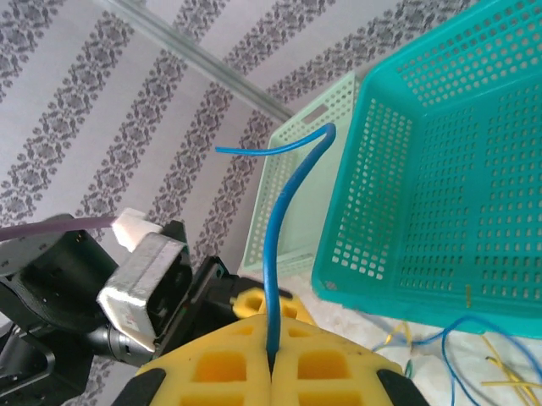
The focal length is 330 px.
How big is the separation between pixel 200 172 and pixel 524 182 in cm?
65.9

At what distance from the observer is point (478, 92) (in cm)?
44.0

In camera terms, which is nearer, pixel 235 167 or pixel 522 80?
pixel 522 80

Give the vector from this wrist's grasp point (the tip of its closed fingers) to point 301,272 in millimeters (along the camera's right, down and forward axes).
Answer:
(54, 83, 505)

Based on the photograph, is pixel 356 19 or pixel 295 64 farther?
pixel 295 64

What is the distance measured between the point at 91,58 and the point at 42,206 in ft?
1.083

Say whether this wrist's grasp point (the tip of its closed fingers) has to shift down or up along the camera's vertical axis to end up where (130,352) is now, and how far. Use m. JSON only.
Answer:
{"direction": "down", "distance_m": 0.067}

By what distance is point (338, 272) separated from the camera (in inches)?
16.08

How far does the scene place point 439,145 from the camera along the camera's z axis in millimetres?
462

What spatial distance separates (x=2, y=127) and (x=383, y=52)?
73.6 centimetres

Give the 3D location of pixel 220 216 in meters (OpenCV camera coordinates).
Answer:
(-0.130, 0.024, 0.857)

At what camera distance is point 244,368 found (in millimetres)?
69

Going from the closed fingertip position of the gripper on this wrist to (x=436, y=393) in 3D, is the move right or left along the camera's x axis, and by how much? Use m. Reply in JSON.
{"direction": "right", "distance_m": 0.168}

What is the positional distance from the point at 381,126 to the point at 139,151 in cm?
53.8

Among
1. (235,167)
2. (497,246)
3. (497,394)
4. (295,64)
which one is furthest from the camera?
(235,167)

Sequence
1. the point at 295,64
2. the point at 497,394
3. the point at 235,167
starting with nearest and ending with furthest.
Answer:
1. the point at 497,394
2. the point at 295,64
3. the point at 235,167

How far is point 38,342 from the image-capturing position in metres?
0.233

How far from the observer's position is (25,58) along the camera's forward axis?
652mm

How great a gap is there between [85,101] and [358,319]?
0.687 m

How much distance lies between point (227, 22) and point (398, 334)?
0.663 metres

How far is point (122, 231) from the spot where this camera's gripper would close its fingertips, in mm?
127

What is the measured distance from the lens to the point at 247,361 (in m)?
0.068

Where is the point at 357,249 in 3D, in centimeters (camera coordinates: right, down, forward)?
(11.1, 5.6, 42.9)

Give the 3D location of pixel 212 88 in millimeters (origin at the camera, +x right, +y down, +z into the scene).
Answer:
(-151, -302, 849)

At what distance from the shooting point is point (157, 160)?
0.780 meters

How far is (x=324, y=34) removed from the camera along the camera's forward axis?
0.628 metres
